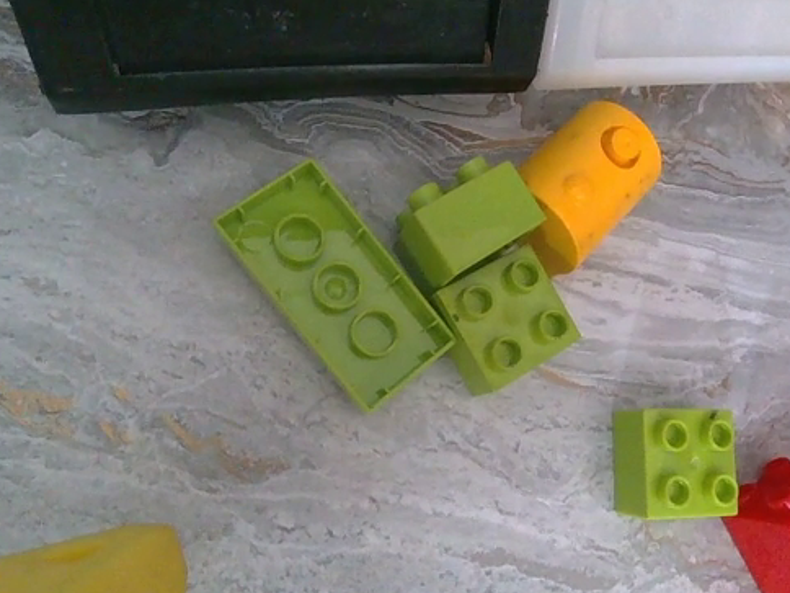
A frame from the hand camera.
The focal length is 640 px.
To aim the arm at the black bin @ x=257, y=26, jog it 5.8 cm to the left and 7.0 cm up.
